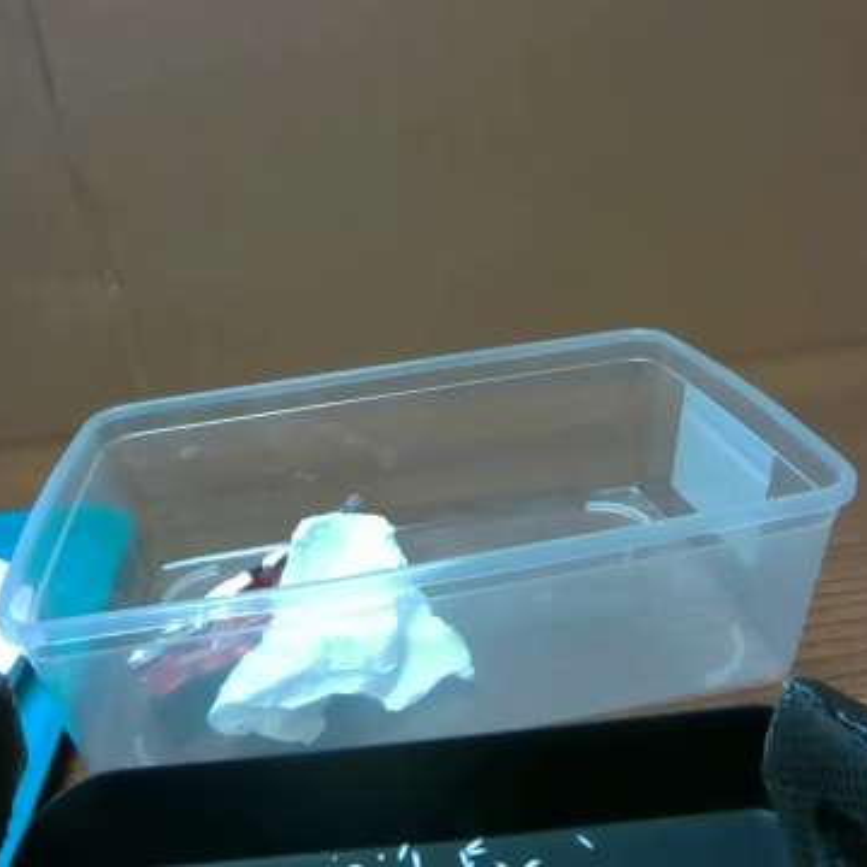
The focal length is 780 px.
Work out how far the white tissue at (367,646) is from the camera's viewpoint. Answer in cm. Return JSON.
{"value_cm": 28.6}
